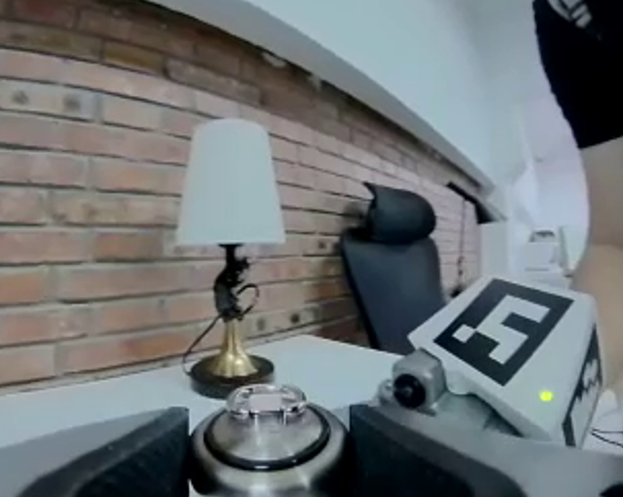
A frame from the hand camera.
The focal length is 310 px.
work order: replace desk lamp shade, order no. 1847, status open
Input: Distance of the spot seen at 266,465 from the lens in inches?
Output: 2.7
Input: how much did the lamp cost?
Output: i can't tell the lamp's price from a photo.
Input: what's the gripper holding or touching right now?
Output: it looks like a round, silvery metal object with a clear piece on top is between the gripper's fingers.
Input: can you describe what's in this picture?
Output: a gripper's dark fingers are around a shiny metal object near a white table with a lamp on it, with a black office chair, a brick wall, a white device with a black and white marker, and part of a person in view.
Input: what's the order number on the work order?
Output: the order number is 1847.
